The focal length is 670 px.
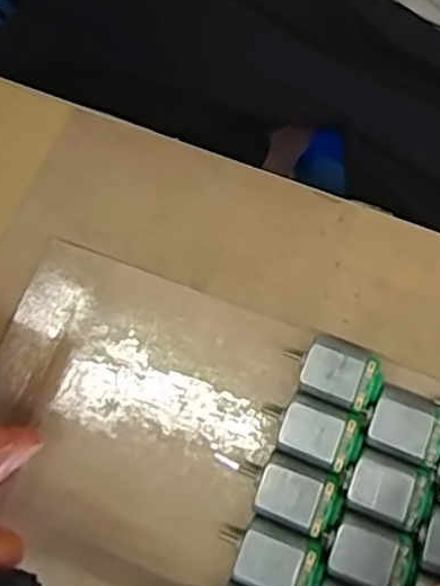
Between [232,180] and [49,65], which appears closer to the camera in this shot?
[232,180]

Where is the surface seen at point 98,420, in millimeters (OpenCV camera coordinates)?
(-39, 41, 260)

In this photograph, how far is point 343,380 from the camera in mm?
234

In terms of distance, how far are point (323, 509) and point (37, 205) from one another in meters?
0.151

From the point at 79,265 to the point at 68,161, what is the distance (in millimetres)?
42

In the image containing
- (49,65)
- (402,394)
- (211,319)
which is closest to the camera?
(402,394)

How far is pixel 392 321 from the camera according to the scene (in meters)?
0.248

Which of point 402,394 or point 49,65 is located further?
point 49,65

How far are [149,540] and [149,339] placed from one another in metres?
0.064

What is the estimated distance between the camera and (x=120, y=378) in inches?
10.24

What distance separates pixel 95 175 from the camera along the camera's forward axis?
0.888ft

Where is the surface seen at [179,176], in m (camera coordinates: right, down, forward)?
(-0.015, -0.046, 0.265)

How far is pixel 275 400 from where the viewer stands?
250 millimetres

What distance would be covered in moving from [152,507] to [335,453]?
6.6 cm

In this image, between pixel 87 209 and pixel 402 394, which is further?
pixel 87 209

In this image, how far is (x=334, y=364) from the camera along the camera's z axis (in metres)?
0.235

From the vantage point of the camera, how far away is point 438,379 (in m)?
0.243

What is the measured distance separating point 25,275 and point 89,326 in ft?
0.104

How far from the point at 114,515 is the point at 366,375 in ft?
0.316

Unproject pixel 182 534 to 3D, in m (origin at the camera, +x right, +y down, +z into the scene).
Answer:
(-0.010, 0.077, 0.254)

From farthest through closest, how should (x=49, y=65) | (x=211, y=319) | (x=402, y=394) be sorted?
1. (x=49, y=65)
2. (x=211, y=319)
3. (x=402, y=394)

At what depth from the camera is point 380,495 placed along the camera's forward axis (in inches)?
9.06

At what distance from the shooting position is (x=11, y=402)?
266 mm
